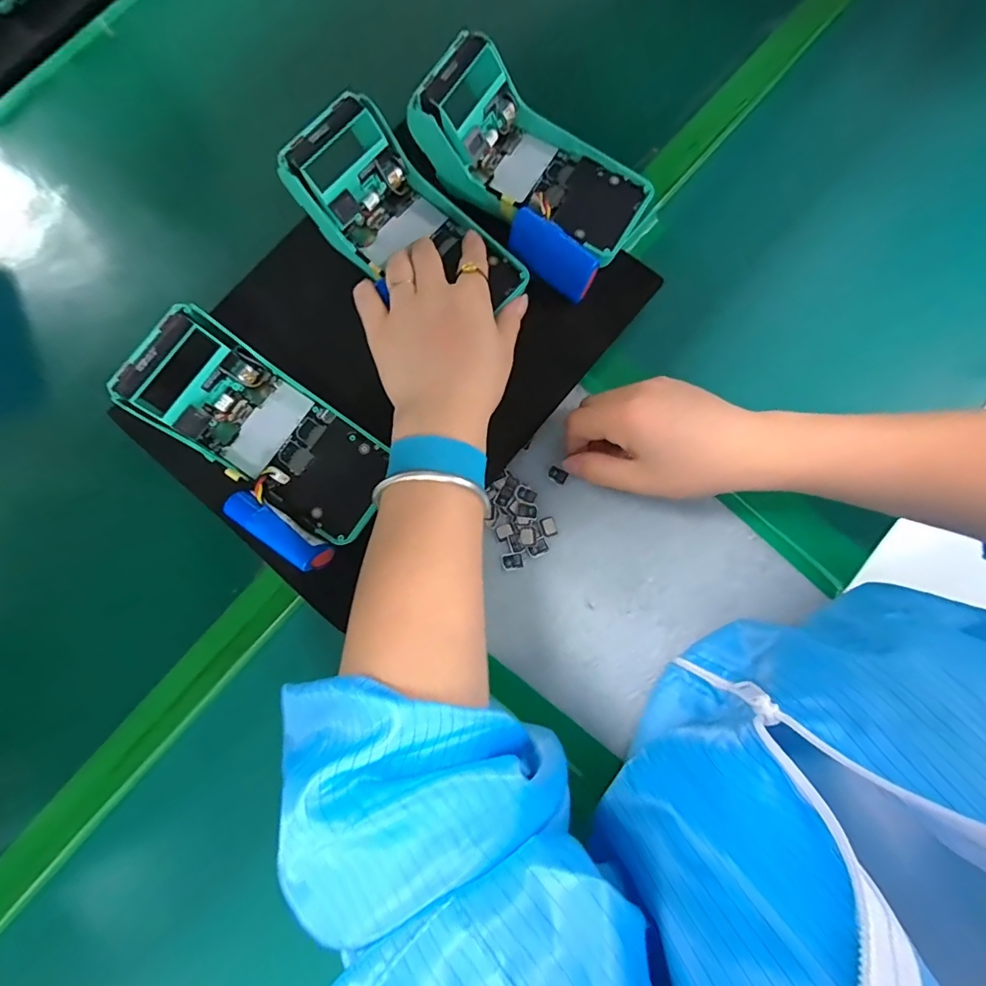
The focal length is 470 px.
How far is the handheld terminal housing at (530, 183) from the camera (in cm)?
33.8
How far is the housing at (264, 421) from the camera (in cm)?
29.9
